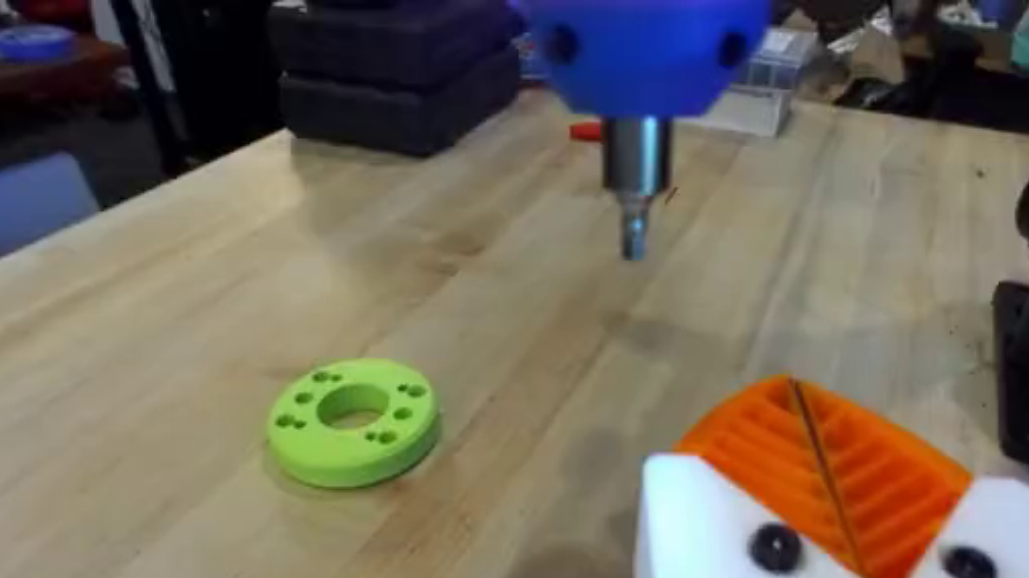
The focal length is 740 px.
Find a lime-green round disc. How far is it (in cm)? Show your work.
Location: (334, 456)
Endpoints: (268, 440), (436, 407)
Span in the image = sqrt((436 - 268)^2 + (440 - 407)^2) = 171 px
Actual span ≈ 8.5 cm
Distance from the camera = focal length * actual span / span in the image = 740 * 8.5 / 171 = 36.8 cm
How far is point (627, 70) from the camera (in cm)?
10.4
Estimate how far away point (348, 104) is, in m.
0.711
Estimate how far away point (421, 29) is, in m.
0.660
